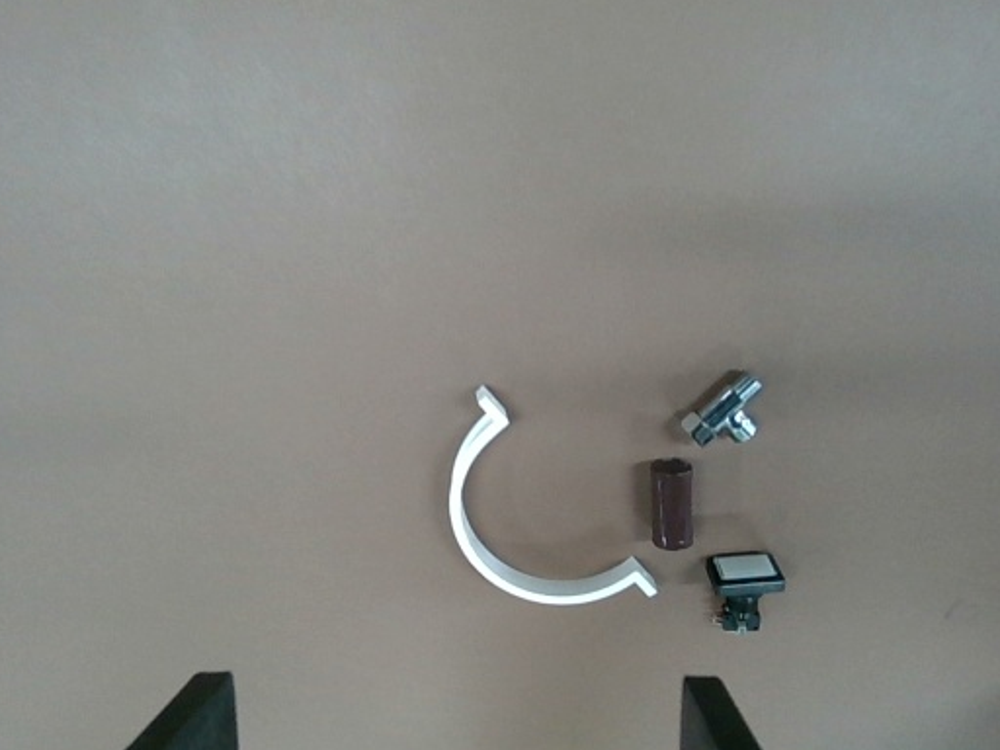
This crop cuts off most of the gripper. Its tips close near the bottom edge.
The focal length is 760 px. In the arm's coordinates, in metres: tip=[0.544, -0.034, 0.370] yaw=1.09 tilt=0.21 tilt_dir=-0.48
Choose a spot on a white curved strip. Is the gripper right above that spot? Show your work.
White curved strip: pixel (627, 575)
Going straight down, the gripper lands at: (489, 361)
Gap right in the image: about 0.098 m
Gap up in the image: about -0.161 m
Image right, in the arm's axes = (cos(yaw), sin(yaw)) = (cos(1.09), sin(1.09)) = (0.462, 0.887)
Image up, in the arm's axes = (-sin(yaw), cos(yaw)) = (-0.887, 0.462)
Move = gap right * image right + gap up * image up = 0.098 * (0.462, 0.887) + (-0.161) * (-0.887, 0.462) = (0.188, 0.013) m
Target = tip + move = (0.544, -0.034) + (0.188, 0.013) = (0.732, -0.021) m
Length of the move = sqrt(0.188^2 + 0.013^2) = 0.188 m
Lined up (within 0.02 m)? 0.188 >= 0.02, so no
